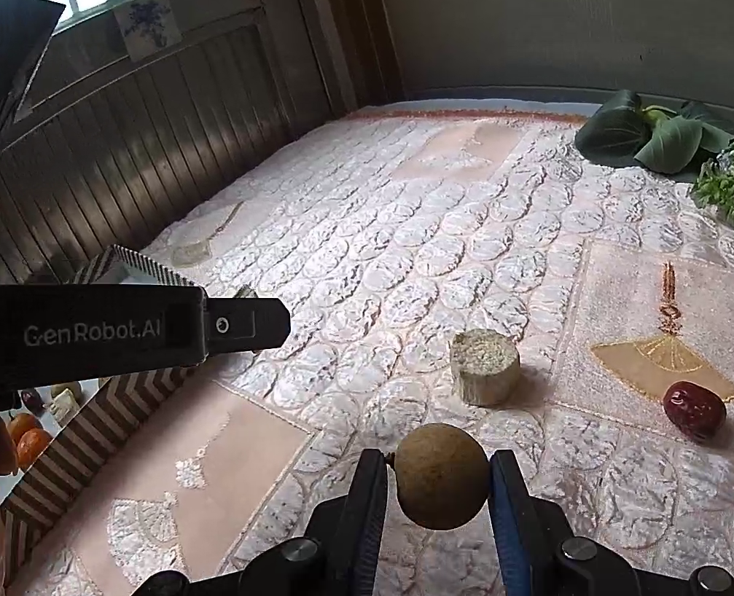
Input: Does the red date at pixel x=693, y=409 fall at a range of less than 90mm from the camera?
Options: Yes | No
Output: No
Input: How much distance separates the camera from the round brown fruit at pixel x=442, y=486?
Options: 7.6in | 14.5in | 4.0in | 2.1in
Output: 4.0in
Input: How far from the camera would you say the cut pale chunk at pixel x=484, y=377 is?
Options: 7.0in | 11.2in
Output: 7.0in
